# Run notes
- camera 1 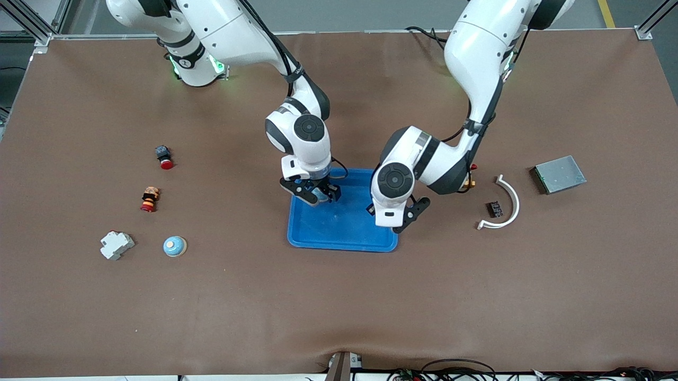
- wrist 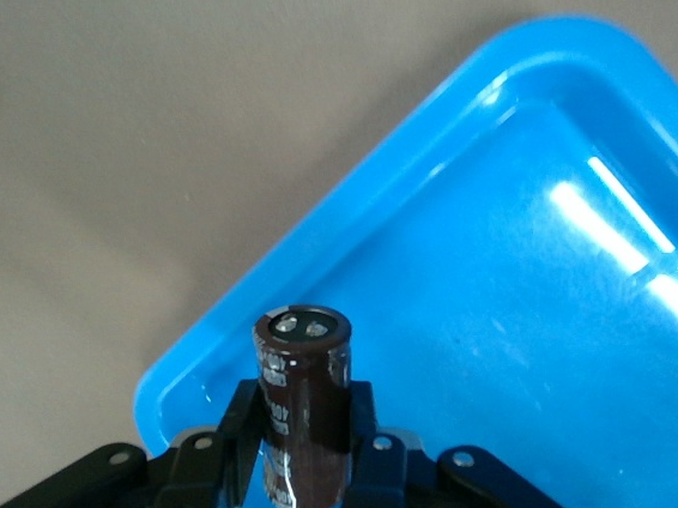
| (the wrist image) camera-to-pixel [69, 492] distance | 9.7 cm. |
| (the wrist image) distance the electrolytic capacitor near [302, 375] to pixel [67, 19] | 19.3 cm. |
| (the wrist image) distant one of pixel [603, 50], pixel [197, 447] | Pixel [603, 50]. |
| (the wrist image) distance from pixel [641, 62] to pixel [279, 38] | 13.0 cm. |
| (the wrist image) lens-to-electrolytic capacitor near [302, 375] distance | 13.4 cm. |
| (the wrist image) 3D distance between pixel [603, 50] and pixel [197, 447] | 16.4 cm. |
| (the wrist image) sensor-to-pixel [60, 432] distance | 27.5 cm. |
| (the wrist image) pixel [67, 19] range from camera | 20.5 cm. |
